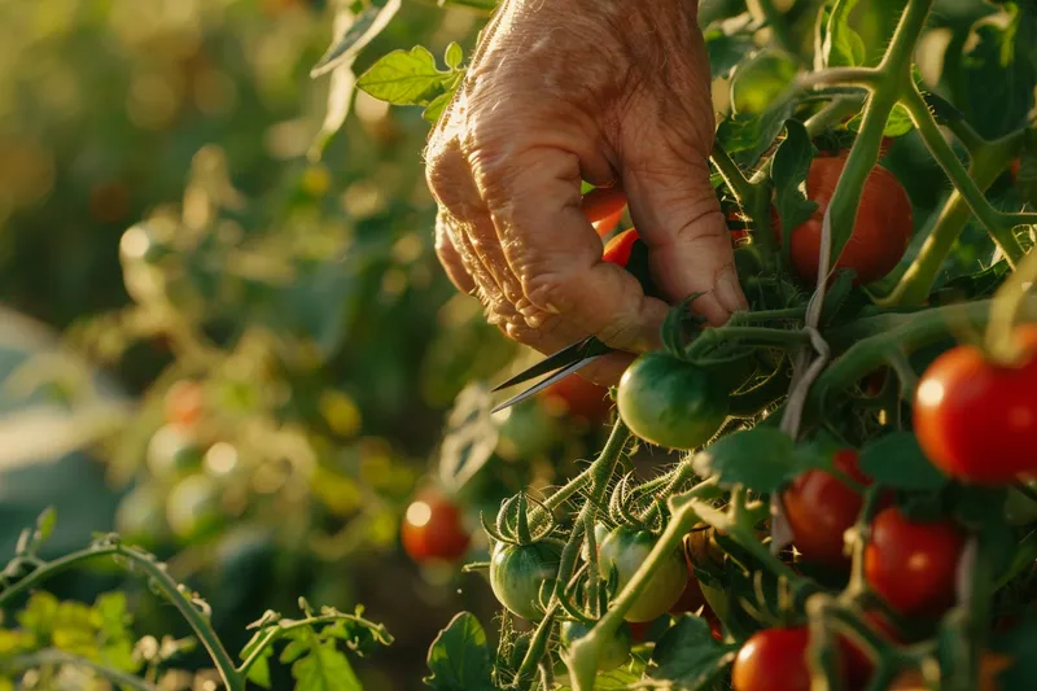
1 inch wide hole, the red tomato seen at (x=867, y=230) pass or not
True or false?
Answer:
False
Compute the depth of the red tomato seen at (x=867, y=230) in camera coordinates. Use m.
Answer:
Its depth is about 0.654 meters.
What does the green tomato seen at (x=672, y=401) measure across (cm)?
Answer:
It's about 3.7 centimeters across.
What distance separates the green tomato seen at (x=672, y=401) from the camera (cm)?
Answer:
Its depth is about 56.9 centimeters.
